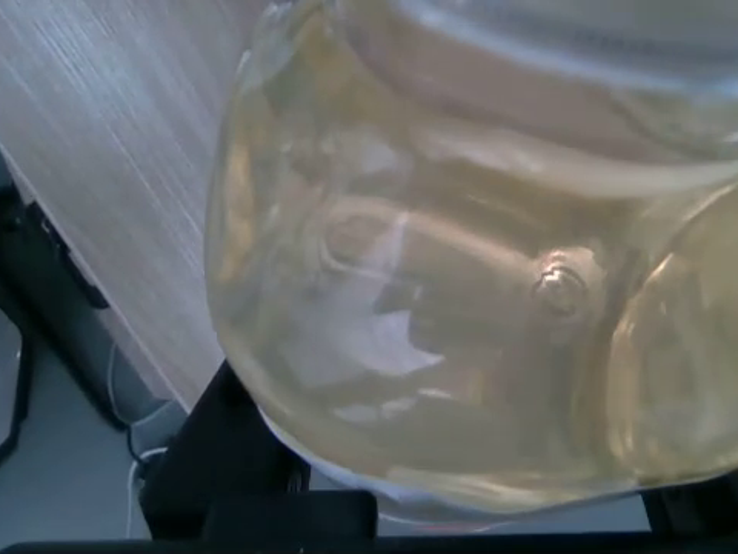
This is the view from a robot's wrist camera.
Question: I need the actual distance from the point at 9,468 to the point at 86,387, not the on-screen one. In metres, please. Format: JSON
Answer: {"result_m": 0.170}

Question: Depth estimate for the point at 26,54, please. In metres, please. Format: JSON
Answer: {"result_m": 0.391}

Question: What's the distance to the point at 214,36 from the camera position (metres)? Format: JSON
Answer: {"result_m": 0.461}

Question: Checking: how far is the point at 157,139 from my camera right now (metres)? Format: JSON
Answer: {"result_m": 0.422}

